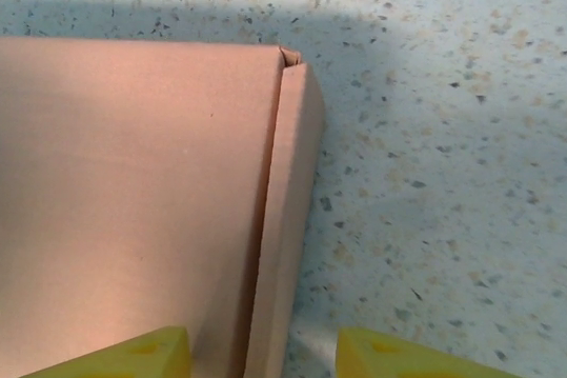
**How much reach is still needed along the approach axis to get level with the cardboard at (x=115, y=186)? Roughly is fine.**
0.03 metres

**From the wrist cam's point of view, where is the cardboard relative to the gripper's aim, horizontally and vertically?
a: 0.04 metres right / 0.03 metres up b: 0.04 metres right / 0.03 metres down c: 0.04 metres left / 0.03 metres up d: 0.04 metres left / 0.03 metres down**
c

